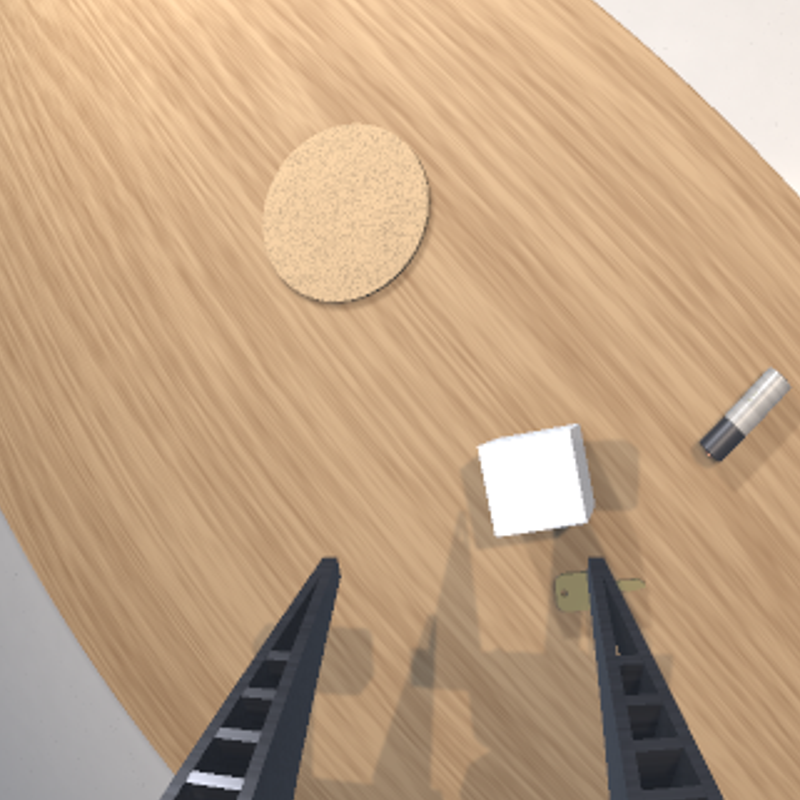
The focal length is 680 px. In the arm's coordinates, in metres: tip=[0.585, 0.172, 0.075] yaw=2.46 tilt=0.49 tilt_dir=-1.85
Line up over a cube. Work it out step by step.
Cube: at (537, 479)
Spot straight below the gripper: (568, 462)
Gap right in the image ≈ -0.014 m
Gap up in the image ≈ -0.008 m
Image right, in the arm's axes = (cos(yaw), sin(yaw)) = (cos(2.46), sin(2.46)) = (-0.777, 0.630)
Image up, in the arm's axes = (-sin(yaw), cos(yaw)) = (-0.630, -0.777)
Move = gap right * image right + gap up * image up = -0.014 * (-0.777, 0.630) + (-0.008) * (-0.630, -0.777) = (0.016, -0.003) m
New position = tip + move = (0.585, 0.172) + (0.016, -0.003) = (0.601, 0.169) m
Length of the move = sqrt(0.016^2 + (-0.003)^2) = 0.016 m
Lined up before the move (within 0.02 m)? 0.016 < 0.02, so yes
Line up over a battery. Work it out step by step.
Battery: at (746, 414)
Spot straight below the gripper: (568, 462)
Gap right in the image ≈ 0.080 m
Gap up in the image ≈ 0.019 m
Image right, in the arm's axes = (cos(yaw), sin(yaw)) = (cos(2.46), sin(2.46)) = (-0.777, 0.630)
Image up, in the arm's axes = (-sin(yaw), cos(yaw)) = (-0.630, -0.777)
Move = gap right * image right + gap up * image up = 0.080 * (-0.777, 0.630) + 0.019 * (-0.630, -0.777) = (-0.074, 0.036) m
New position = tip + move = (0.585, 0.172) + (-0.074, 0.036) = (0.511, 0.208) m
Length of the move = sqrt((-0.074)^2 + 0.036^2) = 0.082 m
Lined up before the move (within 0.02 m)? 0.082 >= 0.02, so no
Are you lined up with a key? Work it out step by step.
Key: at (579, 589)
Spot straight below the gripper: (568, 462)
Gap right in the image ≈ 0.001 m
Gap up in the image ≈ -0.070 m
Image right, in the arm's axes = (cos(yaw), sin(yaw)) = (cos(2.46), sin(2.46)) = (-0.777, 0.630)
Image up, in the arm's axes = (-sin(yaw), cos(yaw)) = (-0.630, -0.777)
Move = gap right * image right + gap up * image up = 0.001 * (-0.777, 0.630) + (-0.070) * (-0.630, -0.777) = (0.043, 0.055) m
New position = tip + move = (0.585, 0.172) + (0.043, 0.055) = (0.628, 0.227) m
Length of the move = sqrt(0.043^2 + 0.055^2) = 0.070 m
Lined up (within 0.02 m)? 0.070 >= 0.02, so no
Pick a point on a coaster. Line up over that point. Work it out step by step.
Coaster: at (347, 213)
Spot straight below the gripper: (568, 462)
Gap right in the image ≈ -0.122 m
Gap up in the image ≈ 0.126 m
Image right, in the arm's axes = (cos(yaw), sin(yaw)) = (cos(2.46), sin(2.46)) = (-0.777, 0.630)
Image up, in the arm's axes = (-sin(yaw), cos(yaw)) = (-0.630, -0.777)
Move = gap right * image right + gap up * image up = -0.122 * (-0.777, 0.630) + 0.126 * (-0.630, -0.777) = (0.015, -0.175) m
New position = tip + move = (0.585, 0.172) + (0.015, -0.175) = (0.600, -0.003) m
Length of the move = sqrt(0.015^2 + (-0.175)^2) = 0.176 m
Lined up before the move (within 0.02 m)? 0.176 >= 0.02, so no
